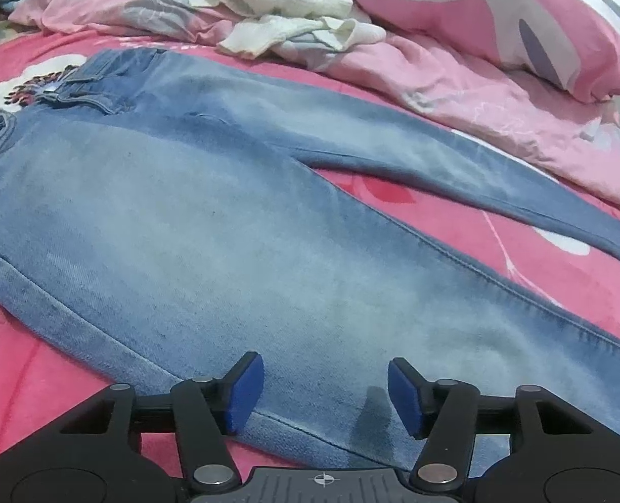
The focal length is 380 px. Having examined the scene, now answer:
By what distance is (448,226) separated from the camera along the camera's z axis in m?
0.301

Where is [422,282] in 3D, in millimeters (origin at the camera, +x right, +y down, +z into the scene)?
(68, 18, 223)

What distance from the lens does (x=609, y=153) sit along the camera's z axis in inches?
21.04

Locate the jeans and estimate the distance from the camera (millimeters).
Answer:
(203,227), 209 millimeters

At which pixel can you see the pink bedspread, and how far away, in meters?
(11, 372), 0.121 meters

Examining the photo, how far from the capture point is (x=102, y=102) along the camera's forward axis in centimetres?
29.3

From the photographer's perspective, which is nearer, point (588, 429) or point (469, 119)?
point (588, 429)

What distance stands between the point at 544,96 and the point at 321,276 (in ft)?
2.140

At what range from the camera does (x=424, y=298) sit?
21.3cm

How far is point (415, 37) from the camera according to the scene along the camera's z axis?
606mm

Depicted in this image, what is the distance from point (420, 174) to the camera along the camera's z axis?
0.335m

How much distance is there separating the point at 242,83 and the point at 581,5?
0.593 metres

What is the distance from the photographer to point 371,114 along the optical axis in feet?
1.411

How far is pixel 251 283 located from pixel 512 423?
139mm

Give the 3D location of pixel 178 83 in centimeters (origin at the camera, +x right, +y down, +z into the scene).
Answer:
(-13.5, -17.3, 34.6)

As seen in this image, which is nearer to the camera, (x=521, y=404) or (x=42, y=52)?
(x=521, y=404)

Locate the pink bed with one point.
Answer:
(551, 298)

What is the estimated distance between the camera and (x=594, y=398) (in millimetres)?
185

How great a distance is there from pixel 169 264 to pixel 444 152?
13.06 inches

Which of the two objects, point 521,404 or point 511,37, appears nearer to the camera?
point 521,404
